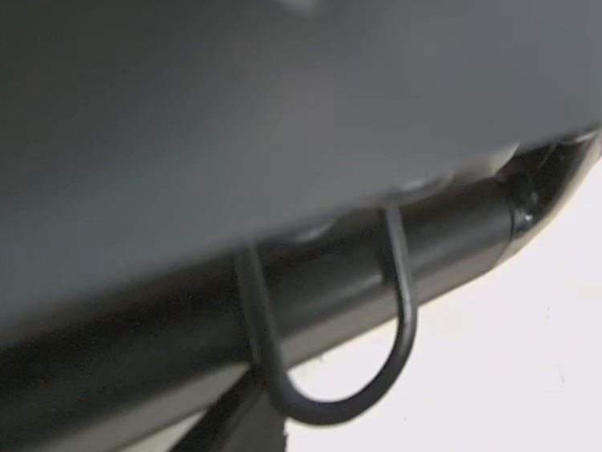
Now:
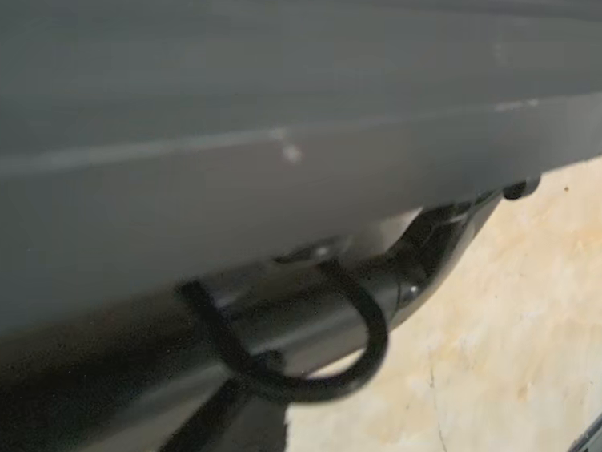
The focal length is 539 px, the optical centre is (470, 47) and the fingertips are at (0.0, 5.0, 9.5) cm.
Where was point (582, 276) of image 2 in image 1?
out of view
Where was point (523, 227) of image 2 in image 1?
out of view
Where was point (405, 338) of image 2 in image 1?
[520, 267]
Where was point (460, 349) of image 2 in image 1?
[582, 275]
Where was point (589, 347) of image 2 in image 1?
out of view
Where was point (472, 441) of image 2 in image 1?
[588, 371]
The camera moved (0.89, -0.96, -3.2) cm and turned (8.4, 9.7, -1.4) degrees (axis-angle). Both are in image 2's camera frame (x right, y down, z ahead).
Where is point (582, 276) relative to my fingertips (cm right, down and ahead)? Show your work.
Same point in image 1: out of view, so can't triangulate
Depth by eye ≈ 25.8 cm
Right of the camera ≈ 5.3 cm
Down from the camera ≈ 10.3 cm
From the fingertips = (right, down, depth) - fingertips = (5.3, 10.3, 25.8) - (0.0, 5.0, 9.5) = (5.3, 5.3, 16.3) cm
If I closed now, would that point be between the fingertips? no
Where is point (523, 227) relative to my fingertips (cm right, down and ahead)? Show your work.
Same point in image 1: out of view, so can't triangulate
Depth by eye ≈ 22.3 cm
Right of the camera ≈ 2.2 cm
Down from the camera ≈ 7.0 cm
From the fingertips = (right, down, depth) - fingertips = (2.2, 7.0, 22.3) - (0.0, 5.0, 9.5) = (2.2, 2.0, 12.8) cm
If I closed now, would that point be between the fingertips? no
